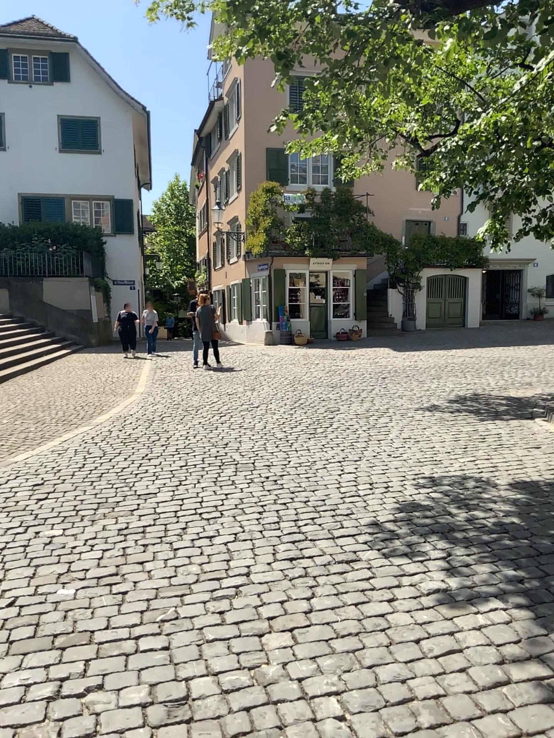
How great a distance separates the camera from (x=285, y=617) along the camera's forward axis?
3.04 meters

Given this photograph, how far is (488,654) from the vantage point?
107 inches

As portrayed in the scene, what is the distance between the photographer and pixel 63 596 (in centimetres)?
331

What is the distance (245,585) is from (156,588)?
1.63ft

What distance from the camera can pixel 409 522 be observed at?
13.7ft

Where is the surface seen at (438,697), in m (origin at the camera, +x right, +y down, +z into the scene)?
(0.63, 1.31, 2.43)

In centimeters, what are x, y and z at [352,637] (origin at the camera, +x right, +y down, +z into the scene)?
(34, 126, 286)

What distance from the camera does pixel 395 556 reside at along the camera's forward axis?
146 inches

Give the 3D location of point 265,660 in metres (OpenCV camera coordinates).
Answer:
(-0.06, 1.29, 2.69)

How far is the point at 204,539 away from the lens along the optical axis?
405cm

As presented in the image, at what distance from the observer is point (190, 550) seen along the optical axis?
153 inches

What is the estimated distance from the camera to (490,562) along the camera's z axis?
360 centimetres

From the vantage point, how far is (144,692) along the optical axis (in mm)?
2504

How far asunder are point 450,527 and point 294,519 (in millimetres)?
1051
